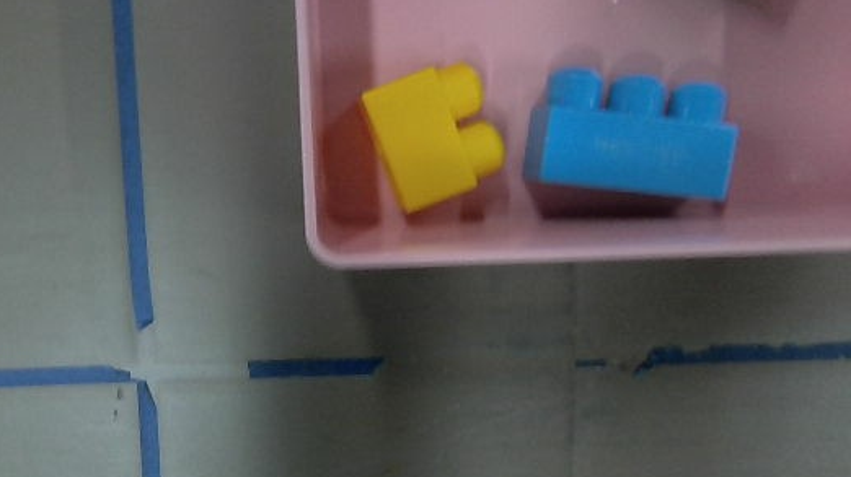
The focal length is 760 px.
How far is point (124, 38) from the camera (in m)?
0.390
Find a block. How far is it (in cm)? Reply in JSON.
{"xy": [643, 145], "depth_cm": 37.1}
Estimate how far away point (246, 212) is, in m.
0.405
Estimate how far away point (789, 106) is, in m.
0.406
